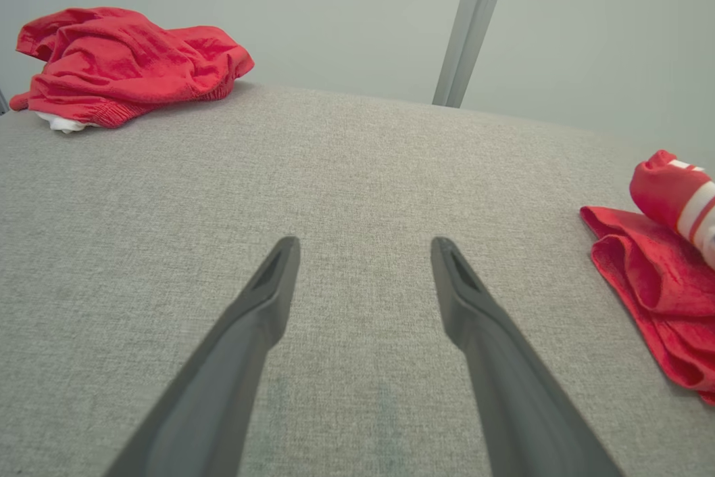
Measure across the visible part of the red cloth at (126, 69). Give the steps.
Physical size ≈ 21.5 cm
Opposite edges: (17, 49), (231, 90)
Size in pixels = √((231 − 17)² + (90 − 49)²) = 218 px
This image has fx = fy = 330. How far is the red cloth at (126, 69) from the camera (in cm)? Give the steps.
Depth = focal length × physical size / size in pixels = 330 × 21.5 / 218 = 32.5 cm
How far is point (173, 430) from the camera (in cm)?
5.5
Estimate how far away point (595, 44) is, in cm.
65.3
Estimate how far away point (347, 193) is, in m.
0.242
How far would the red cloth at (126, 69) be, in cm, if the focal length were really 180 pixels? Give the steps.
Depth = focal length × physical size / size in pixels = 180 × 21.5 / 218 = 17.8 cm
